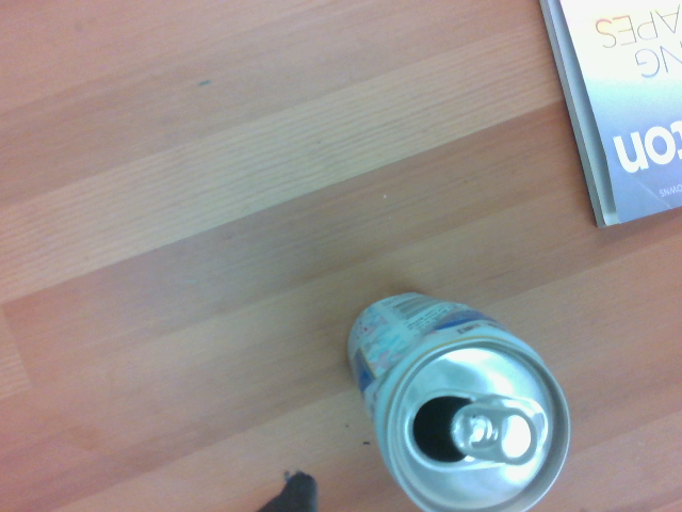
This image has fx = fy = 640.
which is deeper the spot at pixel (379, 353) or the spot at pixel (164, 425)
spot at pixel (164, 425)

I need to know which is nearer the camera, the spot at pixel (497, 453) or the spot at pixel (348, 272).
spot at pixel (497, 453)

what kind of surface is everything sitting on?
It's a flat surface with a wood-grain plank pattern.

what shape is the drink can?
The can is cylindrical with a round top.

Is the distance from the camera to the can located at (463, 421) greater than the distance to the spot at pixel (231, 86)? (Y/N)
N.

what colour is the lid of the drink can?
The lid is silver.

